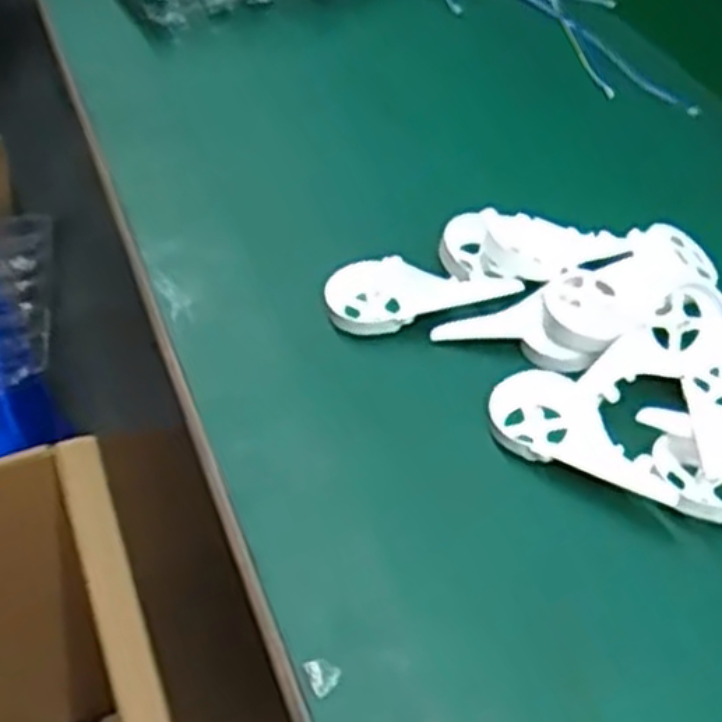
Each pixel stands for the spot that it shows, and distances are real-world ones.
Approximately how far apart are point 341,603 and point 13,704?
0.795m

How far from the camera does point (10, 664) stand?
104.2cm

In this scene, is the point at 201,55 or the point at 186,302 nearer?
the point at 186,302

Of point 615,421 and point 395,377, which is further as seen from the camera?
point 395,377

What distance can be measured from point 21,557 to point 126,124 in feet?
1.343

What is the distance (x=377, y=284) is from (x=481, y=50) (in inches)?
12.76

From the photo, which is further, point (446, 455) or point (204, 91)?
point (204, 91)

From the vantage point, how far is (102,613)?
91.2 centimetres

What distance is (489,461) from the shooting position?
1.497ft

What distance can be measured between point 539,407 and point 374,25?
419 mm

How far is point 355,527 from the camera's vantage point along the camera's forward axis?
44.4cm

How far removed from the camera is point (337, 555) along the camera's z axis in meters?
0.436

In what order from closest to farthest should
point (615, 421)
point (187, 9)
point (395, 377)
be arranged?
point (615, 421)
point (395, 377)
point (187, 9)

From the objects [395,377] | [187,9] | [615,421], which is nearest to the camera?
[615,421]

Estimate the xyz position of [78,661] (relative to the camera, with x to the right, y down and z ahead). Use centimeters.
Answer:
(-28.5, 30.3, 108.9)

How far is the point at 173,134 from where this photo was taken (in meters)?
0.760

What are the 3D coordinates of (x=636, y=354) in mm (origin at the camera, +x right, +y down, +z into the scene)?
(126, -3, 465)

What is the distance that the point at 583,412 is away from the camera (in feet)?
1.527

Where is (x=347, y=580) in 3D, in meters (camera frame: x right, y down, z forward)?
(-0.005, 0.088, 0.424)

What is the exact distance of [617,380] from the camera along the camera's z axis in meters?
0.459

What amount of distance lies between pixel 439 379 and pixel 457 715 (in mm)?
163

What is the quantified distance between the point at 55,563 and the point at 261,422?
0.558 meters

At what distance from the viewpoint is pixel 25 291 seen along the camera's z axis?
3.163 feet
